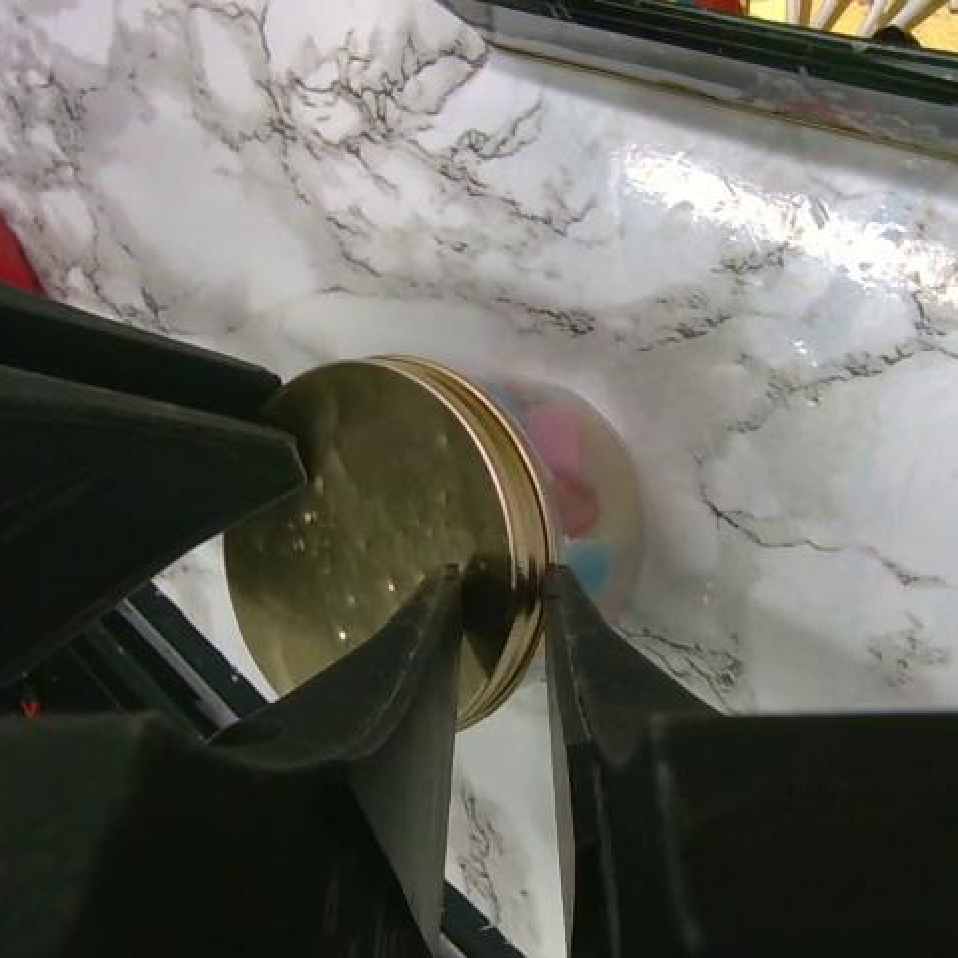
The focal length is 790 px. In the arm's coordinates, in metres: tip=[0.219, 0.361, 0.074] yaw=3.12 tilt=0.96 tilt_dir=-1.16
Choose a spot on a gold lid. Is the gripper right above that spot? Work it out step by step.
Gold lid: pixel (422, 478)
Going straight down, the gripper lands at: (504, 586)
Offset right in the image ≈ -0.014 m
Offset up in the image ≈ 0.021 m
Image right, in the arm's axes = (cos(yaw), sin(yaw)) = (cos(3.12), sin(3.12)) = (-1.000, 0.022)
Image up, in the arm's axes = (-sin(yaw), cos(yaw)) = (-0.022, -1.000)
Move = offset right × image right + offset up × image up = -0.014 × (-1.000, 0.022) + 0.021 × (-0.022, -1.000) = (0.014, -0.021) m
Target = tip + move = (0.219, 0.361) + (0.014, -0.021) = (0.233, 0.340) m
Length of the move = √(0.014² + (-0.021)²) = 0.025 m
Lined up (within 0.02 m)? 0.025 ≥ 0.02, so no
